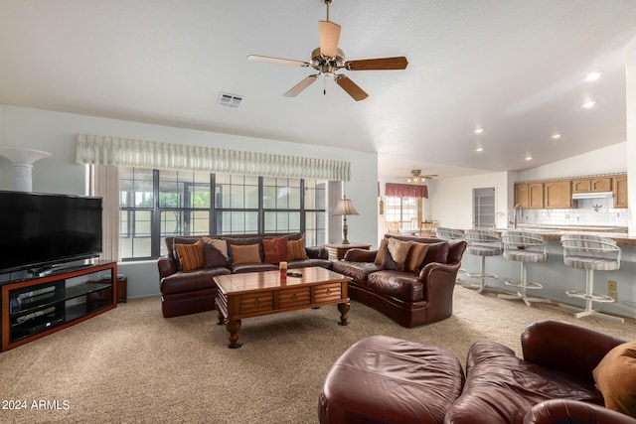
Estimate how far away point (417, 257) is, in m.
3.59
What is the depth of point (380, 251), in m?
4.12
